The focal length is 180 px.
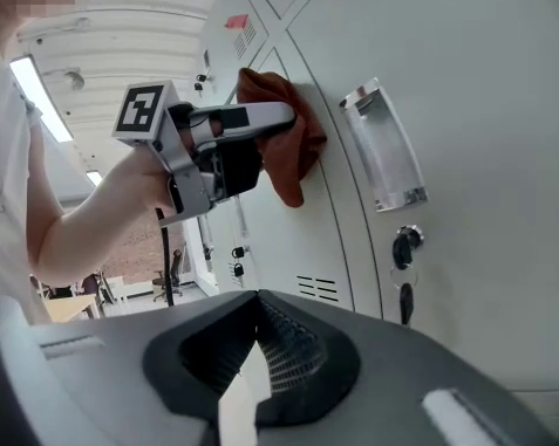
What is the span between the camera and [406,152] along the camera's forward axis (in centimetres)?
10.2

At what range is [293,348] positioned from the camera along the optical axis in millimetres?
76

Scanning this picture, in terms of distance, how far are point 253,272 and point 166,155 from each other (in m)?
0.246

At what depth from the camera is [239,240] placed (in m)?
0.352

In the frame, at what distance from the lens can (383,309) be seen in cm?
13.3

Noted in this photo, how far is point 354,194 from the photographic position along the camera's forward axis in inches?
5.57

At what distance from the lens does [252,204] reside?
0.285 meters

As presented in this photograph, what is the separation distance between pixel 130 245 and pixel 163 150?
15.132 ft

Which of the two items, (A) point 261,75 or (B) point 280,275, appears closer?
(A) point 261,75

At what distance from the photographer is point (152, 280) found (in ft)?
11.593

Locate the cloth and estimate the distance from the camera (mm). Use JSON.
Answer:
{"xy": [285, 141], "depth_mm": 166}

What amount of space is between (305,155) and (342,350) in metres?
0.156

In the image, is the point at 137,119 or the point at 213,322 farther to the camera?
the point at 137,119

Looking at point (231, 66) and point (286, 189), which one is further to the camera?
point (231, 66)

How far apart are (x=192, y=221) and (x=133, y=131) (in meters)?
4.090

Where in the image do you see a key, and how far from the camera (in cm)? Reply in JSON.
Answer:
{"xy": [404, 247], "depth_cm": 11.5}

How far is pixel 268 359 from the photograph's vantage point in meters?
0.097

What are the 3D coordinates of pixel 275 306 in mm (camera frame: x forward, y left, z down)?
(88, 1, 43)

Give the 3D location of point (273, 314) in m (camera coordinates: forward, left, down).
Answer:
(0.088, 0.002, 0.047)

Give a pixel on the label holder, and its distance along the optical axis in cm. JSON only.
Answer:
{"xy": [383, 149], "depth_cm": 11.4}
